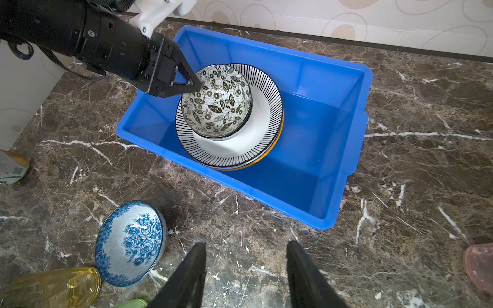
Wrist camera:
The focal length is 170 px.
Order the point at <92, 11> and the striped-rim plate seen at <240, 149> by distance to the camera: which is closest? The point at <92, 11> sits closer.
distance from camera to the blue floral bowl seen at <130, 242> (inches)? The blue floral bowl seen at <130, 242> sits about 12.5 in away.
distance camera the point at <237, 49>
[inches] Roughly 13.1 in from the viewpoint.
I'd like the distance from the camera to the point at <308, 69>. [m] The camera is 0.305 m from the point at <308, 69>.
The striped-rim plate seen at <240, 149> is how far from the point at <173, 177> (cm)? About 15.6 cm apart.
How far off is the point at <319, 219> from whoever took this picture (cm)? About 21.1 cm.
